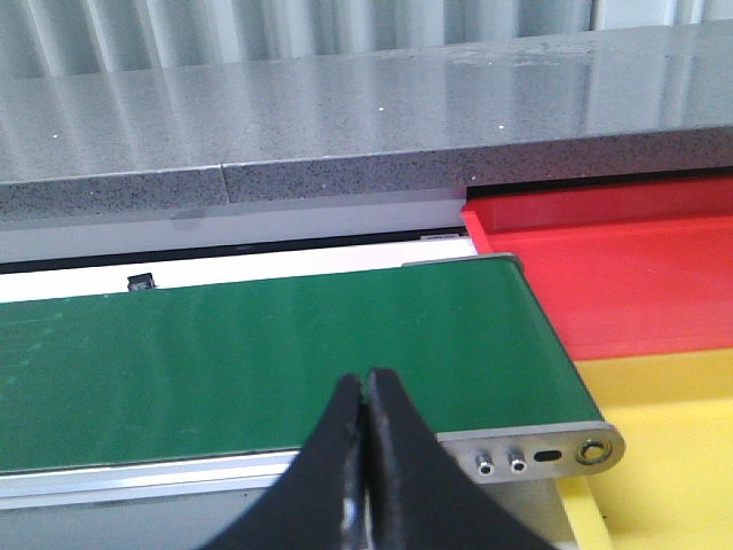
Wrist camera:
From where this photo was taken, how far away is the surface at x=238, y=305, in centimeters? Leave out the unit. 34.8
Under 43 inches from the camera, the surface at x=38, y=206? Yes
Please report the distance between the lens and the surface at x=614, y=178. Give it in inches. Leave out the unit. 20.7
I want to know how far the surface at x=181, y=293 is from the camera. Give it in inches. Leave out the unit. 14.4
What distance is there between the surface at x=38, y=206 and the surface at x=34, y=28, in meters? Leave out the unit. 0.726
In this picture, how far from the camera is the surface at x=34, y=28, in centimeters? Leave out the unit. 105.8
